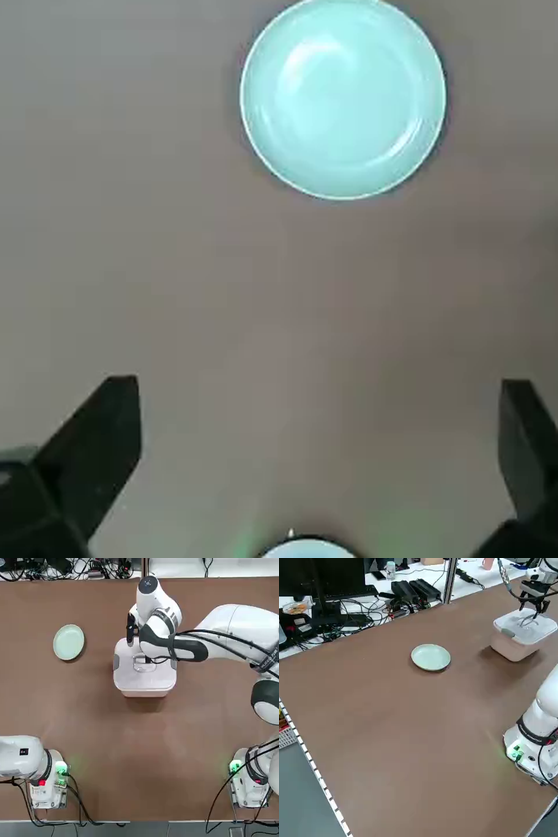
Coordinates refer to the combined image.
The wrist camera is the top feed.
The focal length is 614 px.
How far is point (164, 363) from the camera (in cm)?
67.5
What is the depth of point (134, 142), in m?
0.627
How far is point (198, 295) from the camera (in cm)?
65.9
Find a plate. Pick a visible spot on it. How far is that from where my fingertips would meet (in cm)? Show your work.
Where the fingertips would meet: at (323, 388), depth ≈ 15.6 cm
Plate: at (341, 96), depth ≈ 60.9 cm
Ahead = object depth − fingertip depth = 60.9 − 15.6 = 45.3 cm
Right of the fingertips ≈ -0.6 cm
Down from the fingertips ≈ -14.3 cm
Total distance = √(ahead² + right² + down²) = √(45.3² + (-0.6)² + (-14.3)²) = 47.5 cm
